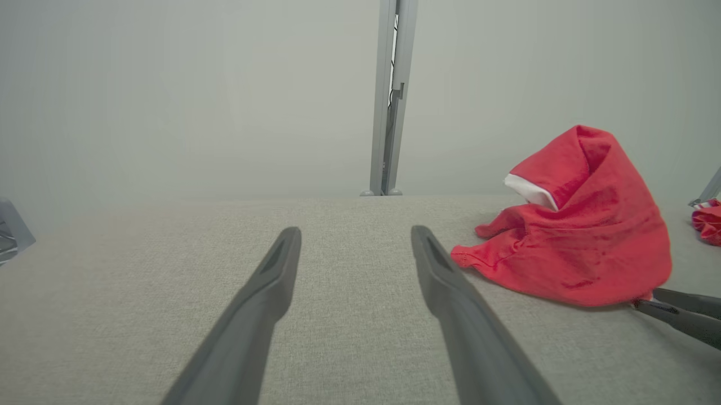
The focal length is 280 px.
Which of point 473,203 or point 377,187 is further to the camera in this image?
point 377,187

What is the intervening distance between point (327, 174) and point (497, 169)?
448 mm

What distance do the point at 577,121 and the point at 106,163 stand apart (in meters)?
1.14

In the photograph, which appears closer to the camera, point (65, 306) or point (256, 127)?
point (65, 306)

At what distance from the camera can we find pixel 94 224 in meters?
0.35

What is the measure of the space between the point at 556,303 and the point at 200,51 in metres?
0.70

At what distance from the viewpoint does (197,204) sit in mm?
401

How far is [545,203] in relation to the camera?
24.4 centimetres

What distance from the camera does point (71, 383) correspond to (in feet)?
0.57

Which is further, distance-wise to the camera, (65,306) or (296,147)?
(296,147)

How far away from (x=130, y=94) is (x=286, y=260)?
2.348 ft

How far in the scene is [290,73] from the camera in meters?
0.57

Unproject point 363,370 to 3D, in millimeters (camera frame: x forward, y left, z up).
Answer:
(187, -3, -105)

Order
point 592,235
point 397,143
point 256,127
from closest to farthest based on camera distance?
1. point 592,235
2. point 256,127
3. point 397,143

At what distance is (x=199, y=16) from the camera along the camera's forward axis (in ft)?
1.67

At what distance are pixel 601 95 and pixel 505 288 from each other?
68.9 centimetres

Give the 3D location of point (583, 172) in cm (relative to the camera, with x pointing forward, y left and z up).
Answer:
(23.6, -19.6, 3.8)

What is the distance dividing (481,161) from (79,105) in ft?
3.07

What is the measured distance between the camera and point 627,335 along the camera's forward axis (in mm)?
211

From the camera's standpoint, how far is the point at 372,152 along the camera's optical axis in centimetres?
68.4

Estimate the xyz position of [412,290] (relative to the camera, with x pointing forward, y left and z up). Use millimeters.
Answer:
(247, -48, -67)

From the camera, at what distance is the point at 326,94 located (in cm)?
60.2

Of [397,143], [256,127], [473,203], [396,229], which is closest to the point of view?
[396,229]
